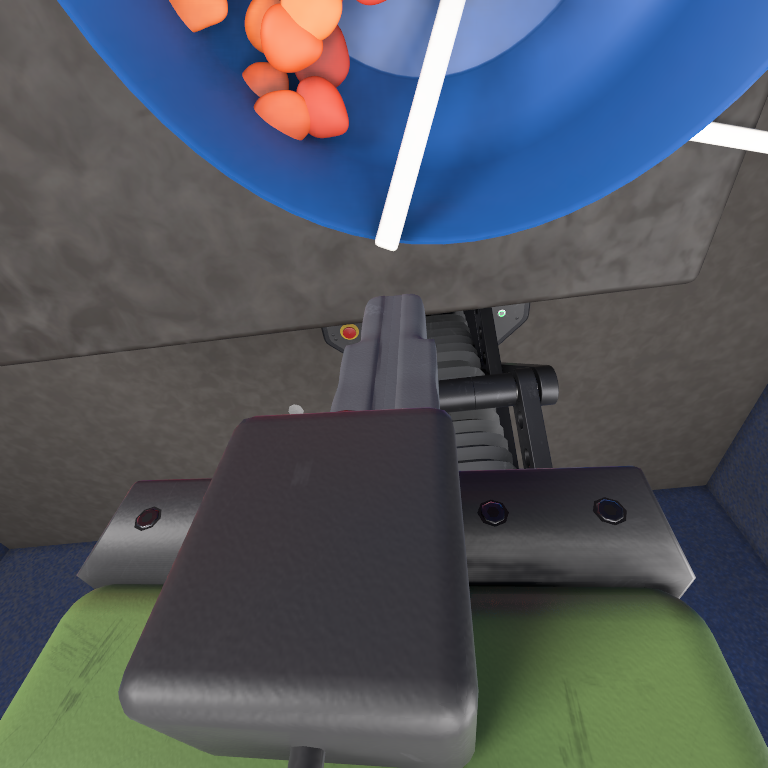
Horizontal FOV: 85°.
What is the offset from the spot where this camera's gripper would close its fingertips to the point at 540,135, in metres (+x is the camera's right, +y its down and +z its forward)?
(0.114, -0.168, 0.160)

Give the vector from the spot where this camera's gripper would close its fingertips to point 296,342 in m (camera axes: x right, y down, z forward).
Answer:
(-0.292, -0.115, 1.202)

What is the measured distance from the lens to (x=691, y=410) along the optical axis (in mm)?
1602

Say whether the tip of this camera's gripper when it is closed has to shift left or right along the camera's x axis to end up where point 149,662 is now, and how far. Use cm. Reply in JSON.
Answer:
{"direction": "left", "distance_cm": 2.6}

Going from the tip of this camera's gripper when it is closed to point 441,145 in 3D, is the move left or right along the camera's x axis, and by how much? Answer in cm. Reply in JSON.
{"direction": "right", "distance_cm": 4.1}

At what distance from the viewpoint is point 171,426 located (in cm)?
159.1

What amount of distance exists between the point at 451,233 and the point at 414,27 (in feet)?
0.546

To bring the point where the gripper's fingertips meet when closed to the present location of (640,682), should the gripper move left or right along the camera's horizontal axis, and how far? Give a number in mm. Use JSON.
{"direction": "right", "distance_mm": 24}

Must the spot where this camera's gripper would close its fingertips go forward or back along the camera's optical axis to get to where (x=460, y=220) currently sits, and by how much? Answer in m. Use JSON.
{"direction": "forward", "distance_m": 0.141}

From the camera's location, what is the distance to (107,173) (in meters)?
0.378

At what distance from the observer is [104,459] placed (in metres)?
1.702

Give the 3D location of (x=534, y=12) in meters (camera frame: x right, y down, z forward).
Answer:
(0.112, -0.277, 0.309)

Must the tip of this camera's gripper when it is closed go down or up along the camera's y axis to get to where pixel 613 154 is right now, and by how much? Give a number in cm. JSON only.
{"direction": "up", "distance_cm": 13.3}

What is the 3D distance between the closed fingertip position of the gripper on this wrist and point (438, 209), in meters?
0.186

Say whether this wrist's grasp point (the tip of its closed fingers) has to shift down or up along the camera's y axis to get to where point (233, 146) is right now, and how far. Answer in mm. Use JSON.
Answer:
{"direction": "up", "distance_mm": 132}

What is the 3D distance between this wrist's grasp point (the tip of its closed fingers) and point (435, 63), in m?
0.222

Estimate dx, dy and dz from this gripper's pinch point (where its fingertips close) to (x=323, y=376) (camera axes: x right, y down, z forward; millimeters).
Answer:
(-217, -5, 1296)

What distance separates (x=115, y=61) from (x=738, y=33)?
0.357m

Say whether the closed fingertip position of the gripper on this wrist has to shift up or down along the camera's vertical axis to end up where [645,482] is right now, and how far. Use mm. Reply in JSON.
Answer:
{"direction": "down", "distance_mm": 37}

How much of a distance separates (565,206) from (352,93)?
7.41 inches
